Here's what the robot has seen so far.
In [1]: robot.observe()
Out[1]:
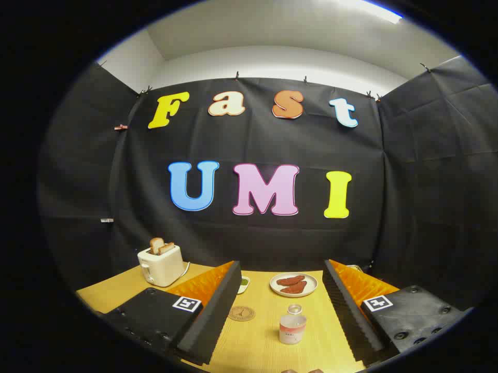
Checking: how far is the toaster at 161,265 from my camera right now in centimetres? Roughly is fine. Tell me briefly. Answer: Depth: 52 cm.
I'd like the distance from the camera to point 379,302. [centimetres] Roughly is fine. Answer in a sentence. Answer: Point 379,302 sits about 5 cm away.
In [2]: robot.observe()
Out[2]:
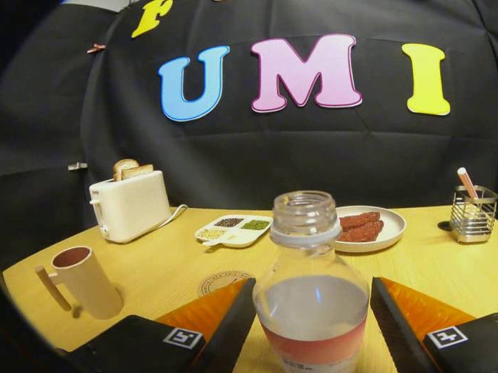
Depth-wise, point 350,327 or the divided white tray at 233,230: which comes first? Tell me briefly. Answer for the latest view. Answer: Closer: point 350,327
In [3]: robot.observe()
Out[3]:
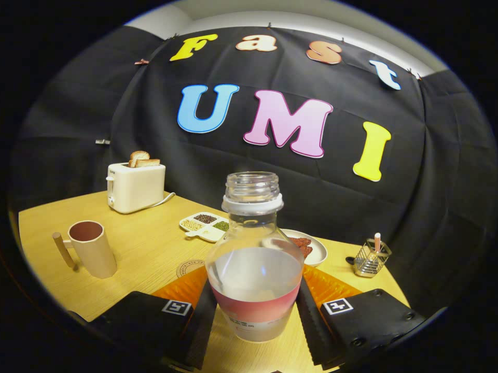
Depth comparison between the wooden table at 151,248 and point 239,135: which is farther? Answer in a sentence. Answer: Point 239,135 is further.
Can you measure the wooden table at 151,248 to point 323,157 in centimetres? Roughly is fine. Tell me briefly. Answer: roughly 68 cm
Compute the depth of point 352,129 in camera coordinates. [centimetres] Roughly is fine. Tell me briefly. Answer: Close to 59 cm.
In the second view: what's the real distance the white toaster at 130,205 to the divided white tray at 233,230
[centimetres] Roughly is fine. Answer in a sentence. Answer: It comes to 27 cm.
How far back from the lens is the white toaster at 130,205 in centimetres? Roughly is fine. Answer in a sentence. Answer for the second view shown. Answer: I'd estimate 52 cm.
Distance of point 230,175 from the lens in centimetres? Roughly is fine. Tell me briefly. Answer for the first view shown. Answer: Around 89 cm.
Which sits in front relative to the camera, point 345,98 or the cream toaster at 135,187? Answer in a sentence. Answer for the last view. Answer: That's the cream toaster at 135,187.
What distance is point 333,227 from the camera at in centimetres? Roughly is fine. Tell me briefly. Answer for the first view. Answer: 80 cm from the camera.
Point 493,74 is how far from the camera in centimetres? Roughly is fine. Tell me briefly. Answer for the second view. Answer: Estimated at 37 cm.
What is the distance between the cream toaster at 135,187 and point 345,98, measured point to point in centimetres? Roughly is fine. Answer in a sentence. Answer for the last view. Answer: That's roughly 92 cm.
